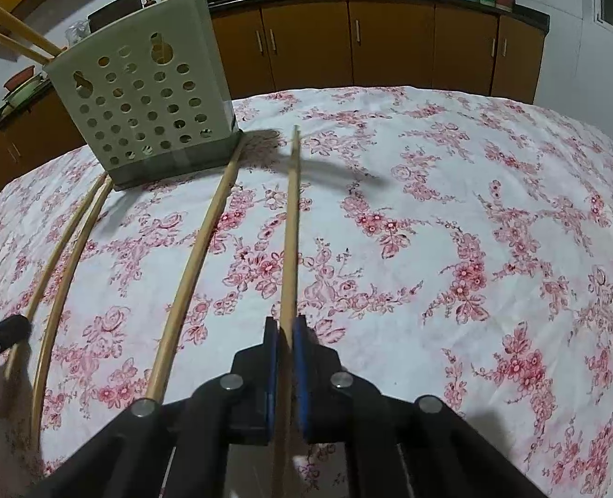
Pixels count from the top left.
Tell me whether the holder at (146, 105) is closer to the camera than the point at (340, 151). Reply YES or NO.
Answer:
YES.
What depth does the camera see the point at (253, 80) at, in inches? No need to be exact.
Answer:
About 46in from the camera.
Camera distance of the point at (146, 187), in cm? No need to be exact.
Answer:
Roughly 22cm.
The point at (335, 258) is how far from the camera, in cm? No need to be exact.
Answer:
It's about 15cm away.
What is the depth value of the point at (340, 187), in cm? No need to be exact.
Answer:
The point at (340, 187) sits about 19cm away.
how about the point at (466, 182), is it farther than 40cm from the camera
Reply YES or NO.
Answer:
NO.
